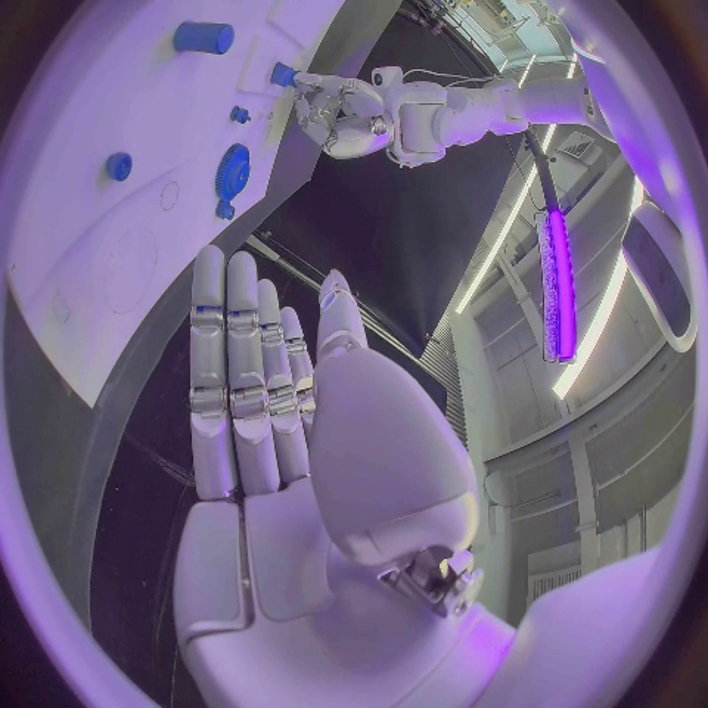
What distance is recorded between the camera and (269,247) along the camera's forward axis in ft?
3.107

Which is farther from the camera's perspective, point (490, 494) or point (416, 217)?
point (490, 494)

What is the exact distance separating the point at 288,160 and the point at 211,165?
296 millimetres

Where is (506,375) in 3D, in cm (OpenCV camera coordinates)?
(218.6, 24.3, 220.0)

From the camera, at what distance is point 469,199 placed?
100.3 cm

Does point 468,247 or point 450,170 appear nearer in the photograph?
point 450,170

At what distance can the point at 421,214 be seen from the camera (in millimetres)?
1034

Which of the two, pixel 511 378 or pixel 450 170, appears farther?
pixel 511 378

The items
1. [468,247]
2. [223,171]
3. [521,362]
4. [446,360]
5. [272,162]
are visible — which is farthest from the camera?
[521,362]

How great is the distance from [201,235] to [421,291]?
1.293 meters

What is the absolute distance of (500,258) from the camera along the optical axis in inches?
84.45

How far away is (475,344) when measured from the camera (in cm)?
225.7

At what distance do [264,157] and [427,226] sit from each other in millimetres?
1090

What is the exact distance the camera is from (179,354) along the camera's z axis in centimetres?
62.5

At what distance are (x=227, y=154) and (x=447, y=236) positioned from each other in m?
1.306

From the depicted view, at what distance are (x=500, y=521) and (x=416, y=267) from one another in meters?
1.963

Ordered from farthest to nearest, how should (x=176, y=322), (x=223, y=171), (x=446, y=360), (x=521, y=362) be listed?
(x=521, y=362), (x=446, y=360), (x=176, y=322), (x=223, y=171)

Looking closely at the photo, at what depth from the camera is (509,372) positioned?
2.179 m

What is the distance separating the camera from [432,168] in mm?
906

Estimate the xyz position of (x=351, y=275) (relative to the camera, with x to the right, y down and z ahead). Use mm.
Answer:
(30, -375, 1157)

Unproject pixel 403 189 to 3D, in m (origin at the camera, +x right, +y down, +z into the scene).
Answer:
(0.321, -0.745, 0.959)

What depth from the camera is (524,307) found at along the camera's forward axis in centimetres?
180.2

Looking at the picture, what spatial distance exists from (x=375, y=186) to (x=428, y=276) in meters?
0.582
